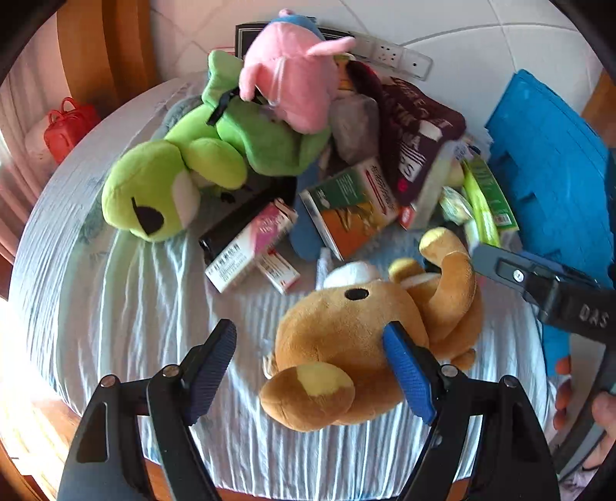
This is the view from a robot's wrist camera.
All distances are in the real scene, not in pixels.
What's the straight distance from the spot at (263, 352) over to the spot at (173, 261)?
Approximately 13.7 centimeters
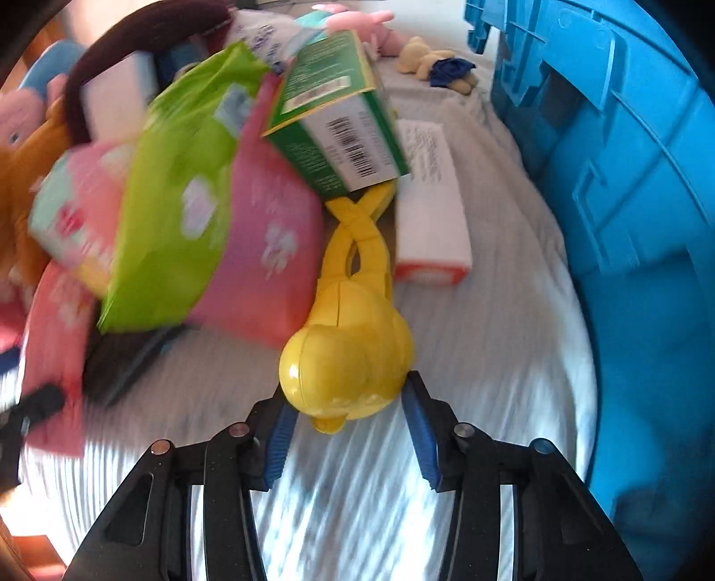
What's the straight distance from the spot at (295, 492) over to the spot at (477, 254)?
Approximately 14.3 centimeters
